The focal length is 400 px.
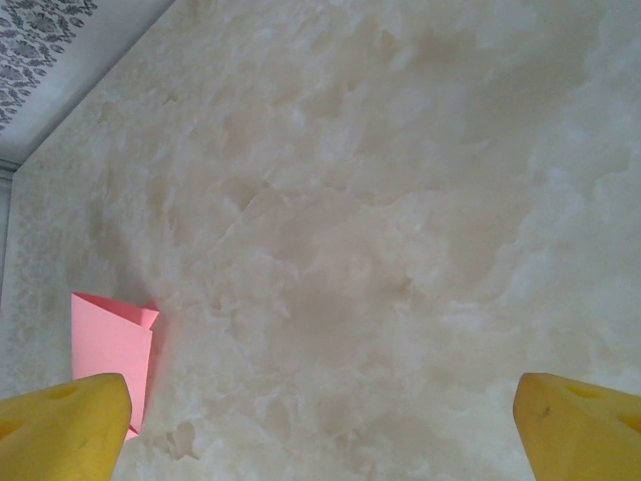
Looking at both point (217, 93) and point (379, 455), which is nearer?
point (379, 455)

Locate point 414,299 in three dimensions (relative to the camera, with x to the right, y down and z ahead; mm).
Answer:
(48, 28, 203)

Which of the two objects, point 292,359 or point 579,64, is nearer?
point 579,64

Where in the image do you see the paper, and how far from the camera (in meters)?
(110, 346), 0.357 meters

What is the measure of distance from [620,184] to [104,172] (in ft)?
1.599

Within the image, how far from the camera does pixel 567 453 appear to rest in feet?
0.246

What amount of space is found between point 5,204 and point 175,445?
2.208ft

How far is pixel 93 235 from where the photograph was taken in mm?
455

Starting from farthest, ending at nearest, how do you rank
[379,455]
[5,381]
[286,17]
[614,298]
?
[5,381]
[286,17]
[379,455]
[614,298]

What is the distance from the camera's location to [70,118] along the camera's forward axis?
56.0 centimetres

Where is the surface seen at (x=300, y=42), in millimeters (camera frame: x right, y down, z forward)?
(-14, -146, 282)

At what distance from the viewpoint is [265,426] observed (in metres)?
0.252

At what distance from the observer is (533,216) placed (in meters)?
0.173

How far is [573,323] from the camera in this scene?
0.520 ft

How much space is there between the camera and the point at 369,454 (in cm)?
20.5

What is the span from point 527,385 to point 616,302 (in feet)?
0.305

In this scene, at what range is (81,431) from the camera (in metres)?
0.076

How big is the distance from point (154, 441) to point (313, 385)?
0.592 ft
